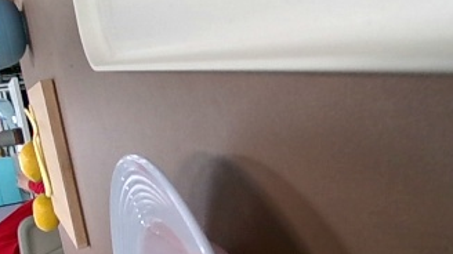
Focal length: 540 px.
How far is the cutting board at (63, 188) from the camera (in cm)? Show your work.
Real size ≈ 24.1 cm
Endpoints: (38, 81), (78, 248)
Size in the image = √((78 - 38)² + (248 - 81)²) = 172 px
Distance = focal length · real size / size in the image = 540 · 24.1 / 172 = 75.7 cm
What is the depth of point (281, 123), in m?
0.174
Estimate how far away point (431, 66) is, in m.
0.092
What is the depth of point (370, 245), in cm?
14.3
